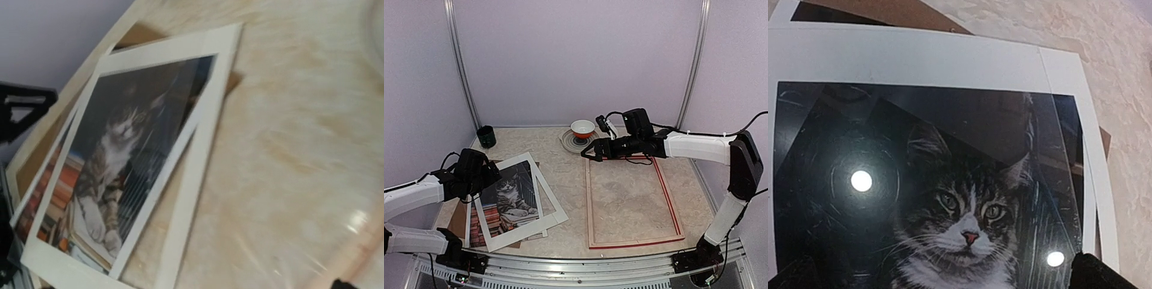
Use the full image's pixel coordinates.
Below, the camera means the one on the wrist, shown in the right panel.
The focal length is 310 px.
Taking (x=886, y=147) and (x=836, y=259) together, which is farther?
(x=886, y=147)

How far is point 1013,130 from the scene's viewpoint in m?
0.243

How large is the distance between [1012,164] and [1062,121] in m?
0.071

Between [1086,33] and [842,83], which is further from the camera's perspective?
[1086,33]

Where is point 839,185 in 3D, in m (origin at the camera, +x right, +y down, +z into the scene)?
(-0.075, 0.026, 0.181)

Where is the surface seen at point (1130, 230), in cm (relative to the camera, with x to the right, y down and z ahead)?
(17.5, 8.9, 27.6)

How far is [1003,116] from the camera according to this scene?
243 mm

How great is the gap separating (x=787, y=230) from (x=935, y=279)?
0.099 metres

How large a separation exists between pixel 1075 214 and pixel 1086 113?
0.100 metres

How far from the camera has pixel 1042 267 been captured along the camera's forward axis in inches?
8.67

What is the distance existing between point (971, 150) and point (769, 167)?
0.140 metres

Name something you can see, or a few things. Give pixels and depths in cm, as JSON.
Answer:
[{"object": "white mat", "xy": [903, 60], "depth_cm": 22.1}]

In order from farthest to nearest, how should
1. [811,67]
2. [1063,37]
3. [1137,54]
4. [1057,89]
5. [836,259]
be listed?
[1137,54]
[1063,37]
[1057,89]
[811,67]
[836,259]

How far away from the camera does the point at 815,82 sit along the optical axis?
190mm

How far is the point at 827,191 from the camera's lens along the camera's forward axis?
17.7cm

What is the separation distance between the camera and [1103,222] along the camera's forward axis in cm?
25.7

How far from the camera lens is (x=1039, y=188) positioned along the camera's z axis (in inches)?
9.36

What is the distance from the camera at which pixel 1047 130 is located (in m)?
0.257
